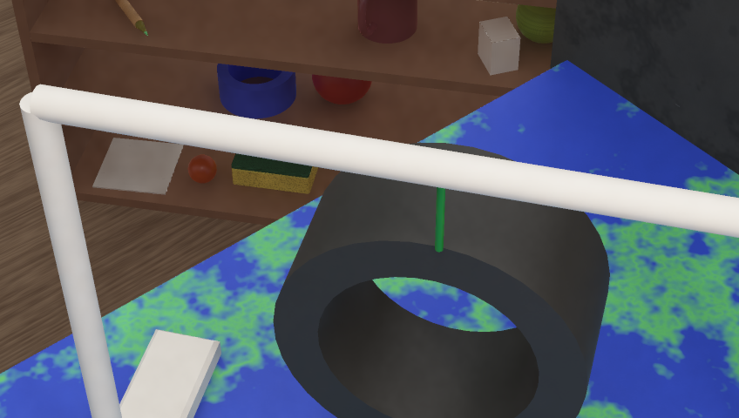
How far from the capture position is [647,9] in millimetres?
721

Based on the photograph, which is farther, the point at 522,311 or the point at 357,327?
the point at 357,327

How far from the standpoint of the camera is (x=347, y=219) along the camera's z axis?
1.524 feet

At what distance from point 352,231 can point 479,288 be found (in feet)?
0.146

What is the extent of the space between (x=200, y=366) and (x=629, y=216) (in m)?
0.268

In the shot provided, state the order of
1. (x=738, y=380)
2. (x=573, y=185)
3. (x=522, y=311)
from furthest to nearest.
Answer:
(x=738, y=380), (x=522, y=311), (x=573, y=185)

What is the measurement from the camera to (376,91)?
198.3cm

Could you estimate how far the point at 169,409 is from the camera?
604 mm

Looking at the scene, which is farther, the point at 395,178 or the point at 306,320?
the point at 306,320

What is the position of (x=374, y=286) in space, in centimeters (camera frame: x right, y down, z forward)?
(0.2, 2.9, 53.3)

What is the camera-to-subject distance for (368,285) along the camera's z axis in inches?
20.86

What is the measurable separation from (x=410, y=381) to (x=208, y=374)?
13.5 cm

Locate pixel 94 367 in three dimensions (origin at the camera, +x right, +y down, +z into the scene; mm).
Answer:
(-100, 58, 523)

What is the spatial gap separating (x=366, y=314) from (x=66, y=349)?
0.596 ft

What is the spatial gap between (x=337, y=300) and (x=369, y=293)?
26 mm

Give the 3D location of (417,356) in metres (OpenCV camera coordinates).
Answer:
(0.018, 0.054, 0.528)

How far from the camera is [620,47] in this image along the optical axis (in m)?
0.751

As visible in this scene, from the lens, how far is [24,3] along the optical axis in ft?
6.000

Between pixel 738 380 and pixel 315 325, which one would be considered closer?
pixel 315 325

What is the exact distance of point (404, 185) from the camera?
18.30 inches

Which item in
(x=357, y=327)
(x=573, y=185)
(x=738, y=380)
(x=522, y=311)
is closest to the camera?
(x=573, y=185)

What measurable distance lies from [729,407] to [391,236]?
0.779ft

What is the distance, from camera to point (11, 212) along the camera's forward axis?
2.040 m
